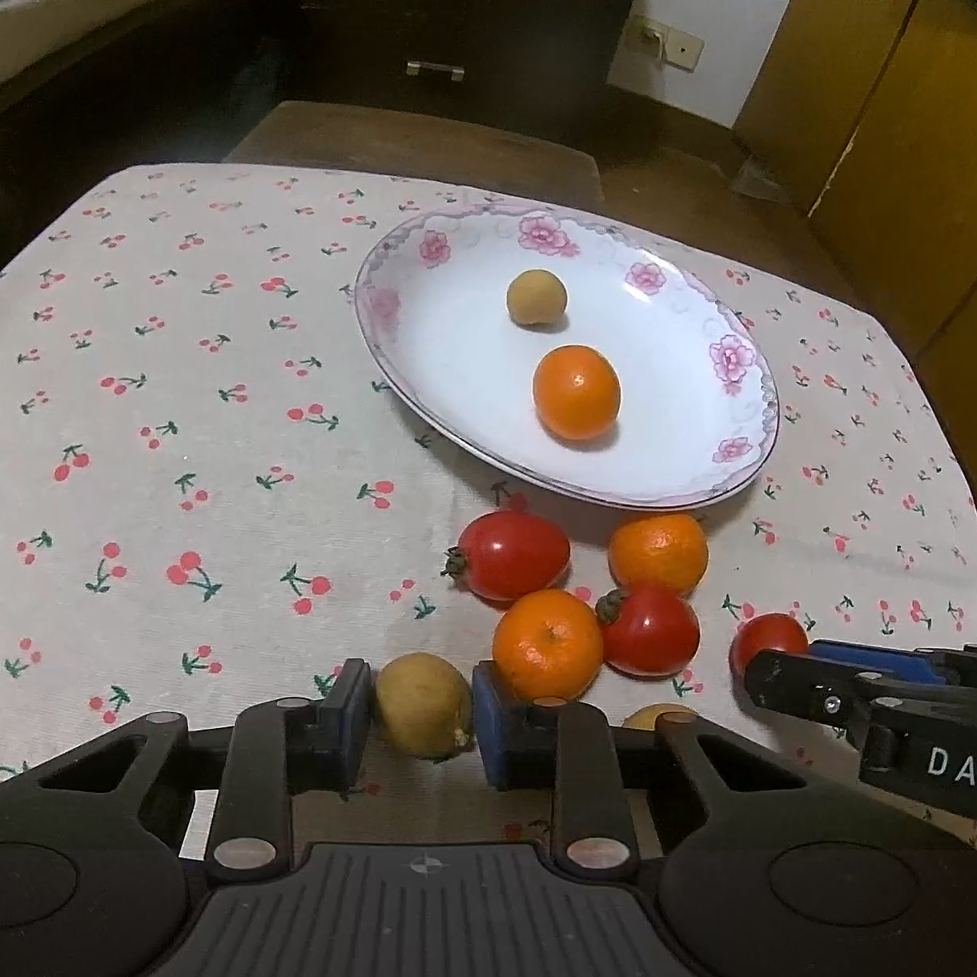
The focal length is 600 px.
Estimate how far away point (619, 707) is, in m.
0.183
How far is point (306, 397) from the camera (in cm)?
22.6
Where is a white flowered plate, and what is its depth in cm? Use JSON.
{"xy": [696, 429], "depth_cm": 23.9}
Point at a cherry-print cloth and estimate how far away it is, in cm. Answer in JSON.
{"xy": [153, 480], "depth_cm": 19.6}
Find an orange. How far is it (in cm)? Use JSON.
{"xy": [548, 646], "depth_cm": 16.6}
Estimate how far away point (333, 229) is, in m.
0.295
